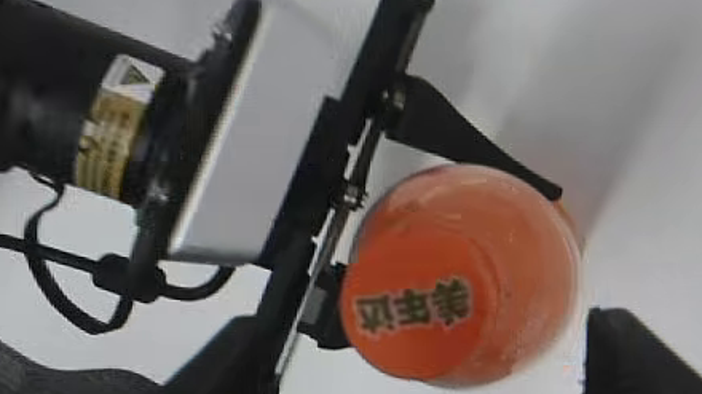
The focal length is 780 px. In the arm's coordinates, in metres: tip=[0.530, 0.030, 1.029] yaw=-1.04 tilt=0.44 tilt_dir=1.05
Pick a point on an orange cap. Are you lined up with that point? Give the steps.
Orange cap: at (420, 297)
Spot straight below the gripper: (456, 342)
Offset right in the picture ~ -0.006 m
Offset up in the picture ~ 0.007 m
Picture right, in the arm's axes = (cos(yaw), sin(yaw)) = (cos(-1.04), sin(-1.04)) = (0.506, -0.862)
Picture up, in the arm's axes = (-sin(yaw), cos(yaw)) = (0.862, 0.506)
Move = offset right * picture right + offset up * picture up = -0.006 * (0.506, -0.862) + 0.007 * (0.862, 0.506) = (0.003, 0.009) m
Goal = tip + move = (0.530, 0.030) + (0.003, 0.009) = (0.533, 0.039) m
Distance to move = sqrt(0.003**2 + 0.009**2) = 0.009 m
Lined up (within 0.02 m)? 0.009 < 0.02, so yes
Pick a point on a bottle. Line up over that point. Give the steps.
Bottle: at (465, 262)
Spot straight below the gripper: (456, 342)
Offset right in the picture ~ 0.001 m
Offset up in the picture ~ 0.014 m
Picture right, in the arm's axes = (cos(yaw), sin(yaw)) = (cos(-1.04), sin(-1.04)) = (0.506, -0.862)
Picture up, in the arm's axes = (-sin(yaw), cos(yaw)) = (0.862, 0.506)
Move = offset right * picture right + offset up * picture up = 0.001 * (0.506, -0.862) + 0.014 * (0.862, 0.506) = (0.013, 0.006) m
Goal = tip + move = (0.530, 0.030) + (0.013, 0.006) = (0.543, 0.036) m
Distance to move = sqrt(0.013**2 + 0.006**2) = 0.014 m
Lined up to begin with (within 0.02 m)? 0.014 < 0.02, so yes
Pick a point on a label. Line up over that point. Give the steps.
Label: at (133, 78)
Spot straight below the gripper: (456, 342)
Offset right in the picture ~ -0.121 m
Offset up in the picture ~ 0.061 m
Picture right, in the arm's axes = (cos(yaw), sin(yaw)) = (cos(-1.04), sin(-1.04)) = (0.506, -0.862)
Picture up, in the arm's axes = (-sin(yaw), cos(yaw)) = (0.862, 0.506)
Move = offset right * picture right + offset up * picture up = -0.121 * (0.506, -0.862) + 0.061 * (0.862, 0.506) = (-0.009, 0.135) m
Goal = tip + move = (0.530, 0.030) + (-0.009, 0.135) = (0.521, 0.165) m
Distance to move = sqrt((-0.009)**2 + 0.135**2) = 0.135 m
Lined up to begin with (within 0.02 m)? 0.135 >= 0.02, so no
